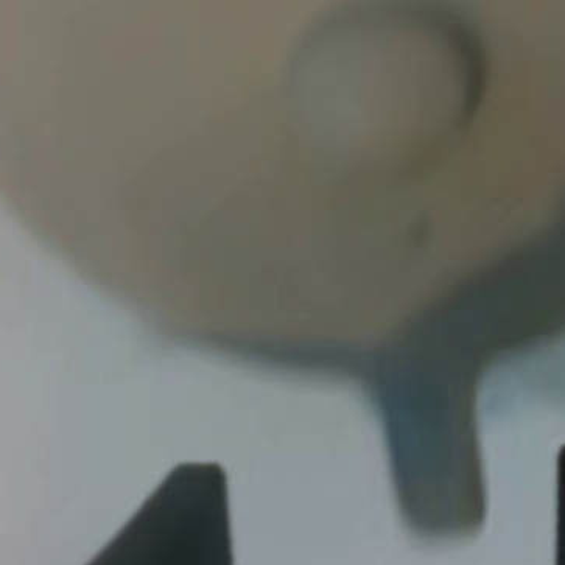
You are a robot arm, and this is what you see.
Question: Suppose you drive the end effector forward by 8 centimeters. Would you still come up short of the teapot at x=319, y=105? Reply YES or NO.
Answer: NO

